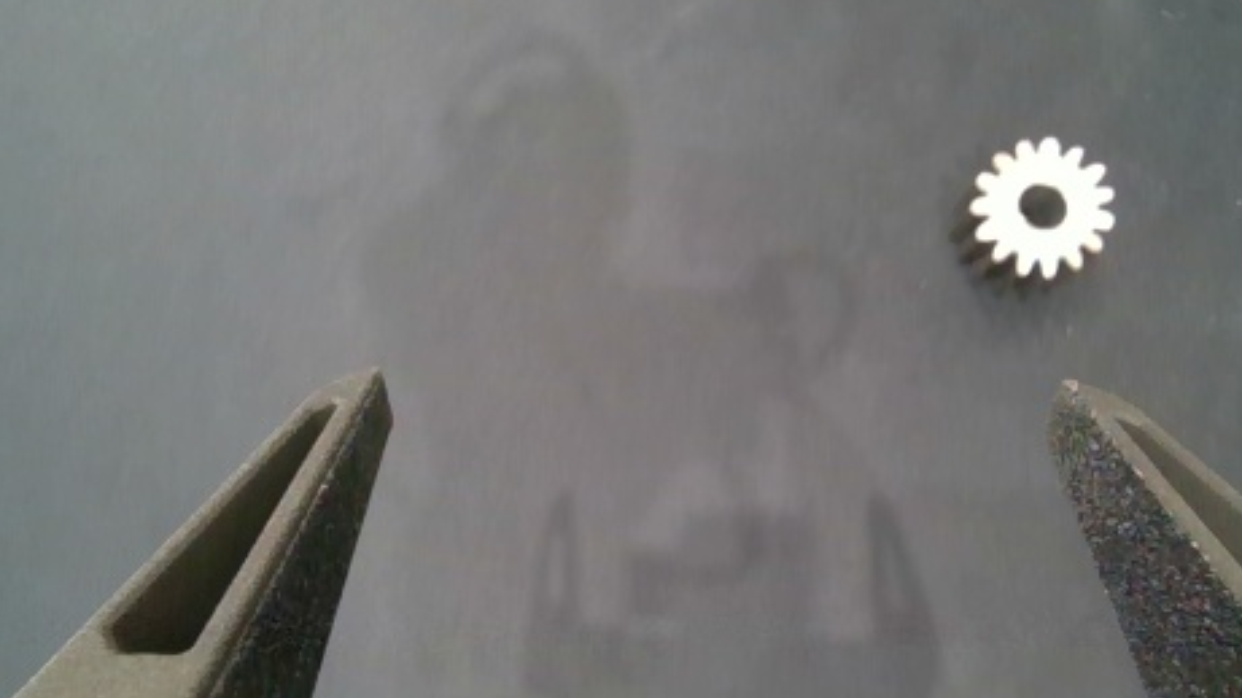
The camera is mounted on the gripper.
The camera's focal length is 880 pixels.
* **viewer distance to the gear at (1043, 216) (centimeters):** 27
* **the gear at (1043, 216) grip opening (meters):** 0.04
